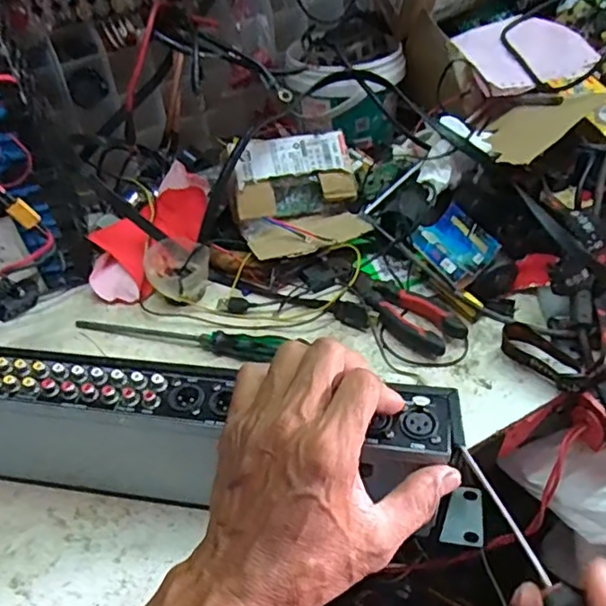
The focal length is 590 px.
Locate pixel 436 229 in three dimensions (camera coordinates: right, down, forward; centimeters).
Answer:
(13.4, -7.4, 59.6)

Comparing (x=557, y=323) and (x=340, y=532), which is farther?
(x=557, y=323)

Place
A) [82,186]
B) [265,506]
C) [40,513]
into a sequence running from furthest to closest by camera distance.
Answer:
1. [82,186]
2. [40,513]
3. [265,506]

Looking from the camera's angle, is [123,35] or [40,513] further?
[123,35]

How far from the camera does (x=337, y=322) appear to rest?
56.6 cm

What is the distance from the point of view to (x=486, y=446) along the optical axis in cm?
46.9

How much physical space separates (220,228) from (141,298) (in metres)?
0.114

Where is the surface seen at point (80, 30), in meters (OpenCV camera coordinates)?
(-0.242, -0.296, 0.643)

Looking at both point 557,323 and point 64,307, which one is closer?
point 557,323

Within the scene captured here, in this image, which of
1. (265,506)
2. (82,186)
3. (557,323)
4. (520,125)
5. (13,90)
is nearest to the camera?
(265,506)

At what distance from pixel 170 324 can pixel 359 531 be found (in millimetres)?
336

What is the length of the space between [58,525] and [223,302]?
247 millimetres

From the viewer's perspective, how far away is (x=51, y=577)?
41.0 cm

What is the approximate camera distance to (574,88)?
619 millimetres

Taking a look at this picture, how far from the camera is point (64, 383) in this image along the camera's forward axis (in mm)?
387

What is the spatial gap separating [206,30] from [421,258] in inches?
14.07

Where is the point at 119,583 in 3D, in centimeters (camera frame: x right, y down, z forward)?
(-12.5, 19.1, 40.4)

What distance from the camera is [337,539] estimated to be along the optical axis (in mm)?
296

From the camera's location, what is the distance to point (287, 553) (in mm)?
290

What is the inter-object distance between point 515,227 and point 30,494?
0.476 metres

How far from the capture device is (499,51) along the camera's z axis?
666 mm

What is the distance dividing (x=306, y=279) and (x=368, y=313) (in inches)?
3.36

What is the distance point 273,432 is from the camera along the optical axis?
1.010ft
